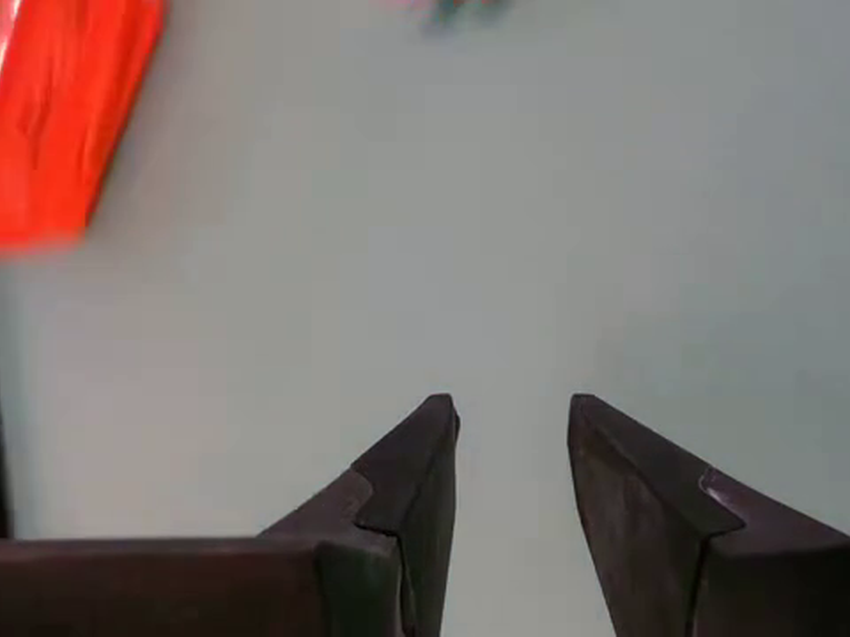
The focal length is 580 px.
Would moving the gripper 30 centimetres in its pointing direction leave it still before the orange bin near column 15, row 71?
Nope.
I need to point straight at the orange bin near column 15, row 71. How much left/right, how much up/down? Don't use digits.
Left eighteen centimetres, up seven centimetres.
